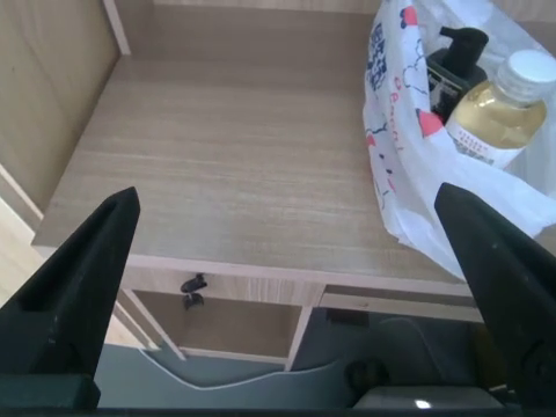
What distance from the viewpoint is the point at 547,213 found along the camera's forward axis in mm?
296

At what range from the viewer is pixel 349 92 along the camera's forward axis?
0.532 metres

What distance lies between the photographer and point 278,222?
0.407 meters

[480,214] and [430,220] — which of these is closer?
[480,214]

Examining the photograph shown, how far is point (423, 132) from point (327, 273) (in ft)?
0.509

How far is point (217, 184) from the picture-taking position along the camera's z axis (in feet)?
1.412

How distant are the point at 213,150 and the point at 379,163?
0.191m

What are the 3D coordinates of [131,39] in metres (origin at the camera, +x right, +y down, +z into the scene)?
(-0.215, -0.247, 0.549)

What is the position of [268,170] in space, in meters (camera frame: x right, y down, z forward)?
(-0.013, -0.043, 0.445)

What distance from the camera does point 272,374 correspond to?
969 mm

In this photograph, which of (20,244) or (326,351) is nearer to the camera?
(20,244)

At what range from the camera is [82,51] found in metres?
0.471

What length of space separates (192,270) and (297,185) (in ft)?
0.484

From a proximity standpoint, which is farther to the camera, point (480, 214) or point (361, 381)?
point (361, 381)

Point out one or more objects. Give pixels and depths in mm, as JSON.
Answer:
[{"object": "small dark fitting", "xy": [192, 289], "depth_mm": 417}]

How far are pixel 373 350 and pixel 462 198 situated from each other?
3.244ft

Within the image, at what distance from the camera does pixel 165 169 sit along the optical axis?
438 mm

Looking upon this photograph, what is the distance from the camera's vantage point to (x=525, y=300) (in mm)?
93
